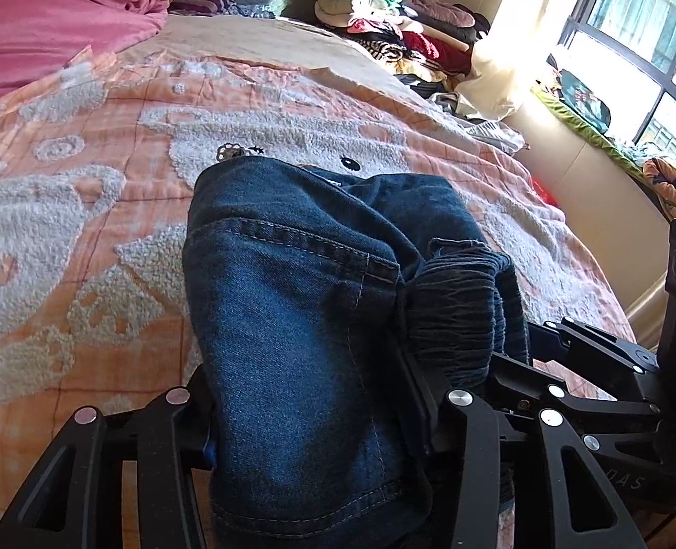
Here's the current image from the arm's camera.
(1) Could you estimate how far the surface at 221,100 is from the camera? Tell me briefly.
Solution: 38.8 cm, roughly.
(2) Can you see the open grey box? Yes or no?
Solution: no
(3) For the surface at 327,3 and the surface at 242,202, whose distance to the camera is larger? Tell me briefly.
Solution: Farther: the surface at 327,3
